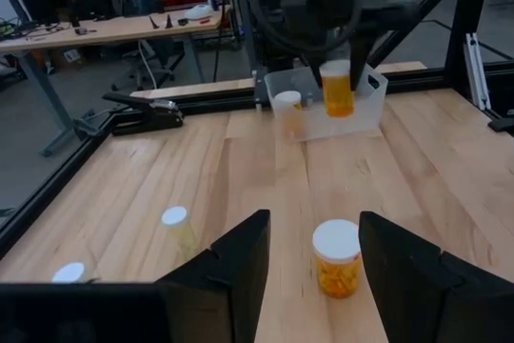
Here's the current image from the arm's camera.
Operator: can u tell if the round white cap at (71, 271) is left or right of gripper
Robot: Left for the round white cap at (71, 271).
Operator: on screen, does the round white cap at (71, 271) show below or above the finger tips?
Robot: In the frame, the round white cap at (71, 271) is below the finger tips.
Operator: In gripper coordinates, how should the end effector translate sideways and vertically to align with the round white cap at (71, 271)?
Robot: You'd move 0.207 meters left and 0.118 meters down.
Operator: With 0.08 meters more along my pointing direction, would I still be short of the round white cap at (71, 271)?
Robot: Yes.
